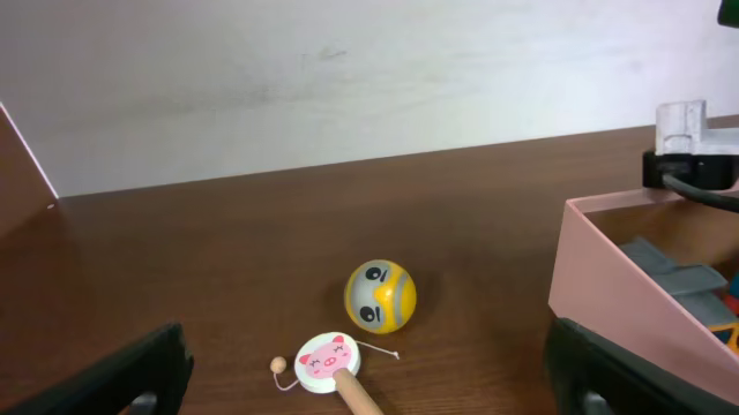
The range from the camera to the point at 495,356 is 0.279 m.
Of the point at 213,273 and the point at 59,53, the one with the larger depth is the point at 59,53.
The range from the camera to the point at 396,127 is 0.616 m.
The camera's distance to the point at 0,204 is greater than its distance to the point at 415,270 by 0.198 m.
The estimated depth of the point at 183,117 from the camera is 0.600 m.
